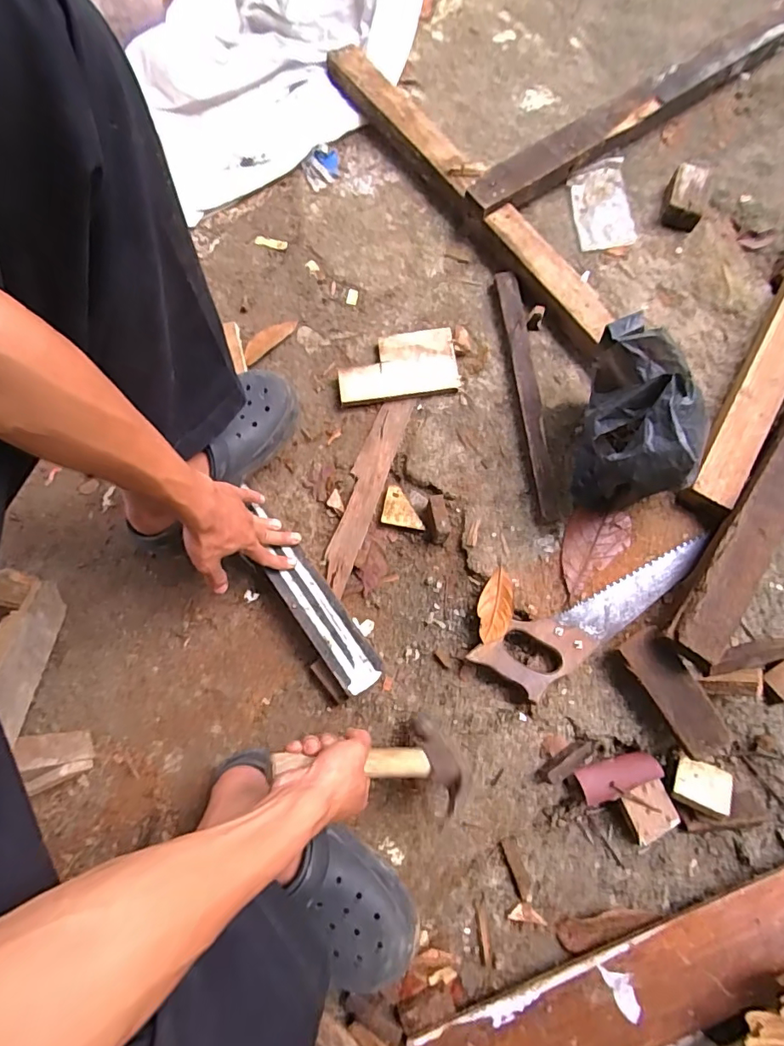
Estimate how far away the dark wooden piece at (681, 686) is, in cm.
59.0
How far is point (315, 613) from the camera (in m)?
0.623
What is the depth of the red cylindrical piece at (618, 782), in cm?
59.9
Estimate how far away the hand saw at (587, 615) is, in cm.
64.4
